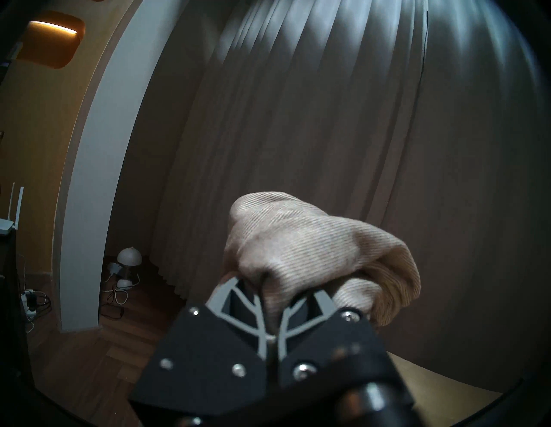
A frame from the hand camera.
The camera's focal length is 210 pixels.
Judging from the image, how far is point x=203, y=225 from the bunched fabric at x=299, y=247, in feet? Roughly is fine.
Answer:
5 feet
Tell me the distance between the camera and point x=358, y=34. Use feet. Roughly is fine.
Answer:
3 feet
I need to know which of point x=229, y=84 and the bunched fabric at x=299, y=247 is farther from the camera.
Answer:
point x=229, y=84
If you measured from the camera, would point x=471, y=170 or point x=190, y=21 be closer?
Answer:
point x=471, y=170
Find the depth of point x=214, y=57. Use feet. Roughly is fine.
Answer:
6 feet
At what distance from the camera does point x=203, y=225 appear, in feet? Roughly is fine.
Answer:
5 feet
I'd like the distance from the camera to point x=211, y=271. Use feet. Roughly is fine.
Answer:
5 feet
